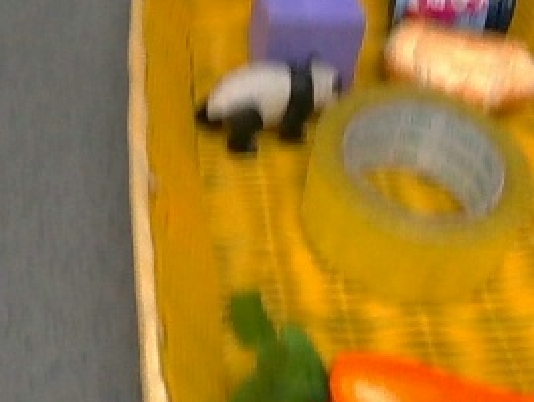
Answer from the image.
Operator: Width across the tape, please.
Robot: 107mm
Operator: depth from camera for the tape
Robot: 373mm
